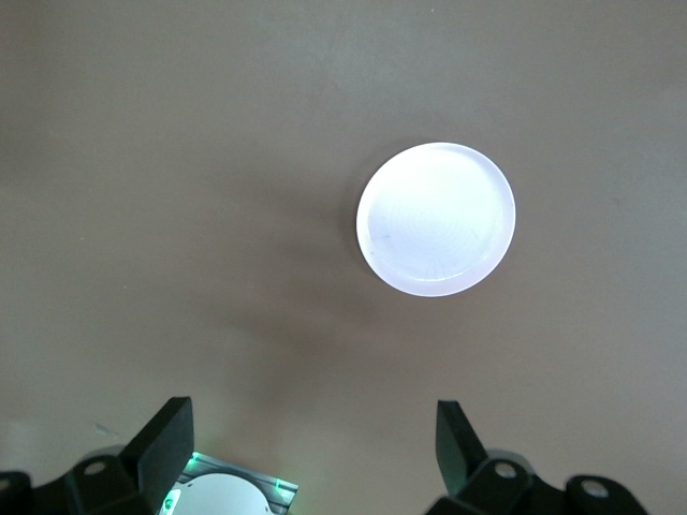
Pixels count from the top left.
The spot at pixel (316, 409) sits 0.60 m from the camera.
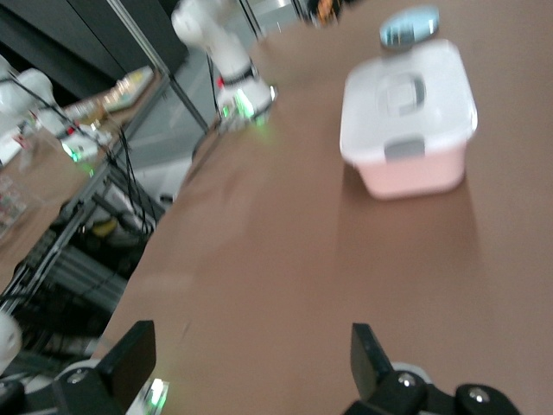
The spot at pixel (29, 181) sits 1.51 m from the camera.
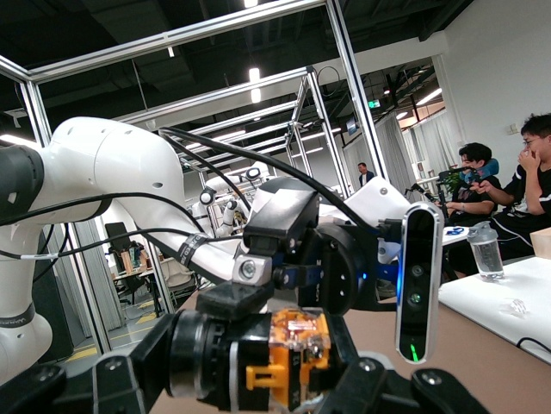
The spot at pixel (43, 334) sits 0.62 m from the camera.
